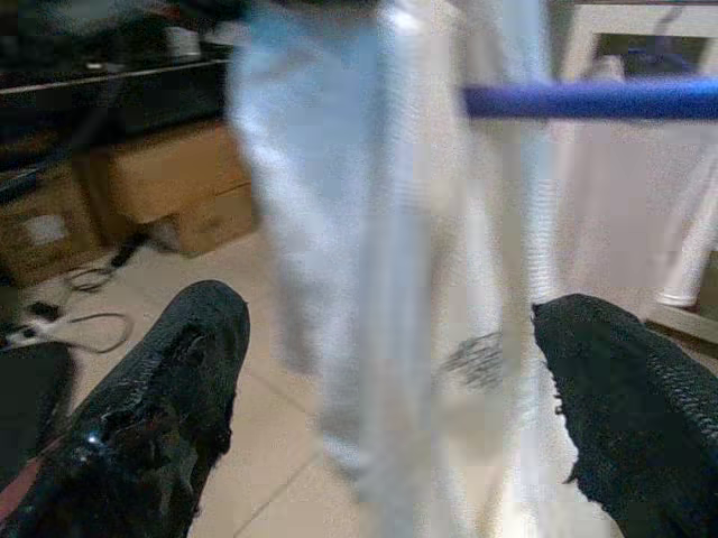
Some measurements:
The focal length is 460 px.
Operator: What's farther from the viewpoint: point (185,447) or point (31,453)?
Robot: point (31,453)
Operator: For this image, determine the depth of point (689,197).
Robot: approx. 62.3cm
Operator: Estimate the camera's range to point (647,353).
Robot: approx. 7.1cm
Operator: Roughly how far is point (691,225) from point (670,355) in the actual scene?
Robot: approx. 70.1cm
Operator: Give the depth of point (614,314) relative to the camera.
Robot: approx. 8.3cm
Operator: Camera-to-point (670,355) range?
Robot: approx. 7.0cm
